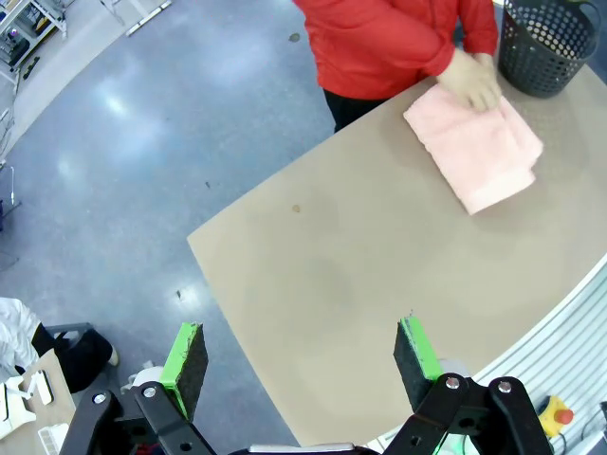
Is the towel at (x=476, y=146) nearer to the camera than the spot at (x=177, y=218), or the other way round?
It looks like the towel at (x=476, y=146) is nearer.

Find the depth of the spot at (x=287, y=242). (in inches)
Somewhere near 28.9 in.

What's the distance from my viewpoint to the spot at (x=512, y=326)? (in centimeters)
58.2 cm or so.

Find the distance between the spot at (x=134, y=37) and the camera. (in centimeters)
Its depth is about 248.8 cm.

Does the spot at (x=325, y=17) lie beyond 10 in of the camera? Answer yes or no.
yes

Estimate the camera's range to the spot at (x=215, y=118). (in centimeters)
Roughly 196.9 cm.

